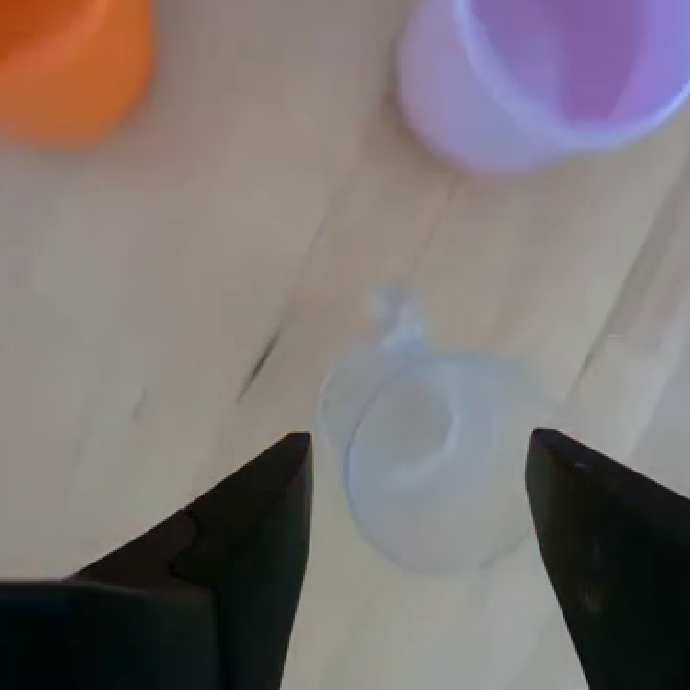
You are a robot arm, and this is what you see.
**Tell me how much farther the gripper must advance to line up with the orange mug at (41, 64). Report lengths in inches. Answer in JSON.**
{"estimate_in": 3.0}

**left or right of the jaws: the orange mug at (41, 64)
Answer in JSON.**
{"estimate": "left"}

